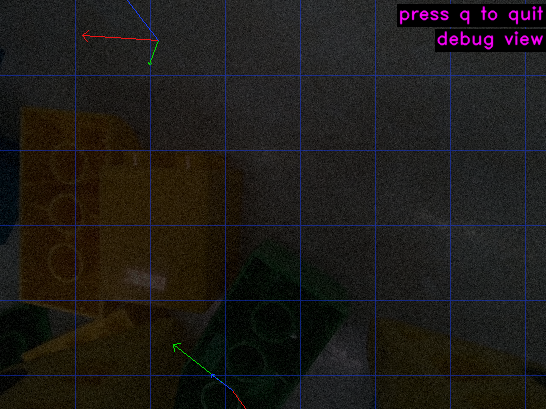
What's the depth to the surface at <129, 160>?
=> 0.094m.
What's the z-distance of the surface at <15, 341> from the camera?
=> 0.126m.
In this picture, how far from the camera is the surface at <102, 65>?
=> 0.120m.
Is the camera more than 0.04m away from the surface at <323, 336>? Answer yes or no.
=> Yes.
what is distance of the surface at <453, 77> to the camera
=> 0.100m.
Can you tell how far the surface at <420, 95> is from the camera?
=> 0.102m.
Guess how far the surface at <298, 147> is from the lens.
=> 0.111m.
